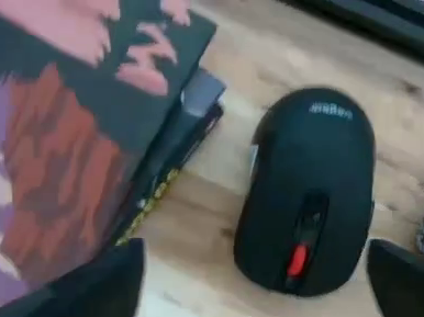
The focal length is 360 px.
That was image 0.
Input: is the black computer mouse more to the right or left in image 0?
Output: right
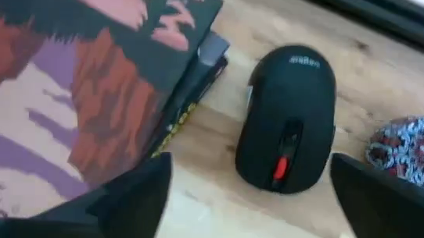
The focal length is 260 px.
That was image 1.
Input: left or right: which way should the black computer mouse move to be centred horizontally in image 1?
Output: left
